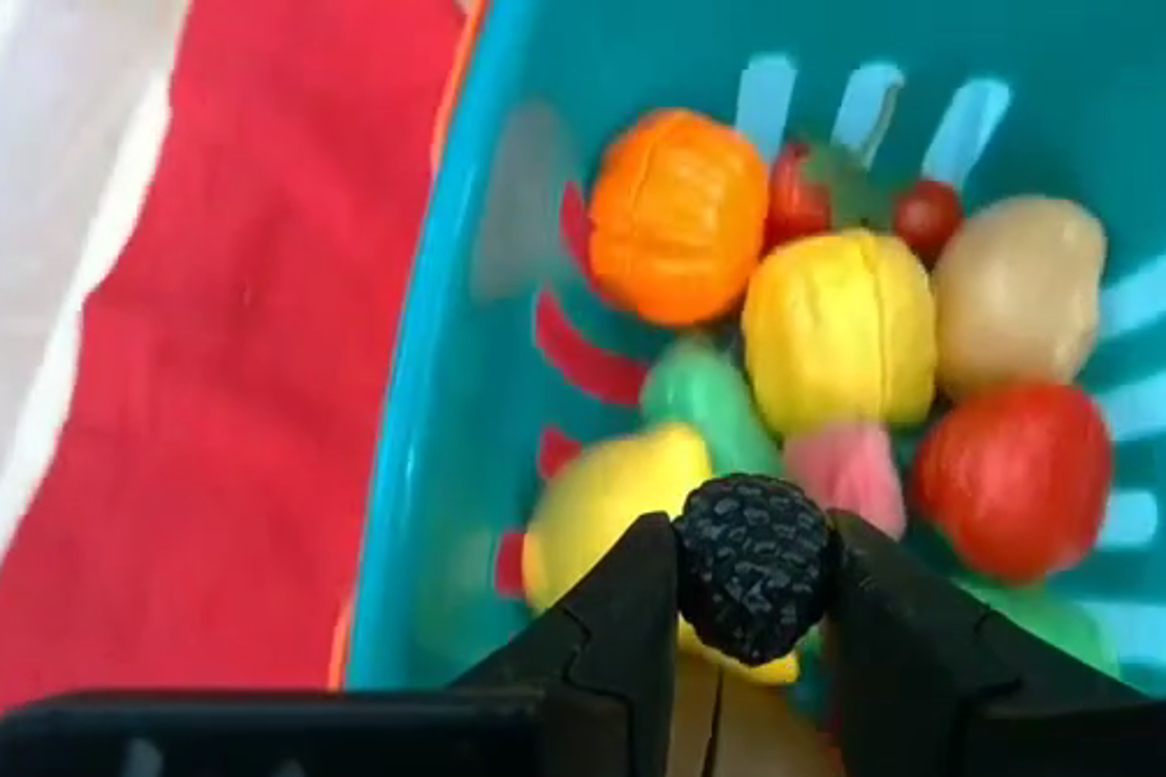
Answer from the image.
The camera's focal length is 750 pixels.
distance camera to the produce at pixel 678,214 = 0.166 metres
depth of the small dark bumpy ball = 0.096 metres
required jaw opening for the produce at pixel 678,214 = 0.040 metres
